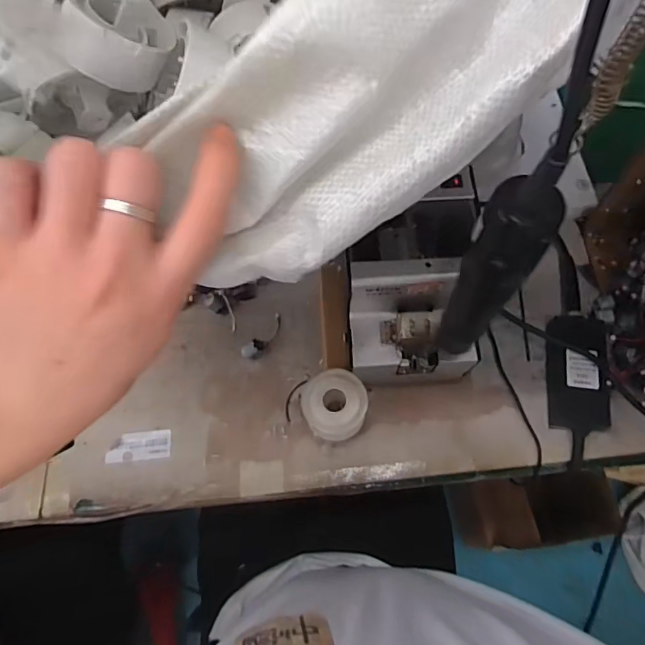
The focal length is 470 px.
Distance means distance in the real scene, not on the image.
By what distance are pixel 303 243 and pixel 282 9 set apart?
94mm

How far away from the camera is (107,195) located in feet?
0.601

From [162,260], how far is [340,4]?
0.122 m

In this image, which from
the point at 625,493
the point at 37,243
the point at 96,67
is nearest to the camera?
the point at 37,243

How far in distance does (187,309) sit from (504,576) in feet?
3.087

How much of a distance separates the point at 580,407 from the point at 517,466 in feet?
0.292

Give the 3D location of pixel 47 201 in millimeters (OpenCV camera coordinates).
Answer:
(-104, -46, 181)

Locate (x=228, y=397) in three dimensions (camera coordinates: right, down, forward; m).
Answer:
(-0.105, 0.084, 0.533)

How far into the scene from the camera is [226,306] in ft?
1.836

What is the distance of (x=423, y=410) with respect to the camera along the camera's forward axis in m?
0.518

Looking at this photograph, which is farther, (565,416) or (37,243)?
(565,416)

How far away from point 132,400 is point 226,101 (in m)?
0.412

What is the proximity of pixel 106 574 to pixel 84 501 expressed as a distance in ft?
1.002

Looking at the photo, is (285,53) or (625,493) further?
(625,493)

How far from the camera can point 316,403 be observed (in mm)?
459

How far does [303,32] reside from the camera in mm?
184

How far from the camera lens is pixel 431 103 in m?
0.213

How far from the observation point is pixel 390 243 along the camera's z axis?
1.526 feet

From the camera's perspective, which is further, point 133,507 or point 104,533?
point 104,533

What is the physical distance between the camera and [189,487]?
489mm

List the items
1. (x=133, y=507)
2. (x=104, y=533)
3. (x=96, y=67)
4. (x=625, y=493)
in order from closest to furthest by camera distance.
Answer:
(x=96, y=67) < (x=133, y=507) < (x=104, y=533) < (x=625, y=493)

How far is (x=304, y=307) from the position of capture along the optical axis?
56.8 cm

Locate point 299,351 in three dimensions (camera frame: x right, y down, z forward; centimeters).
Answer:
(-2.7, 3.3, 55.1)
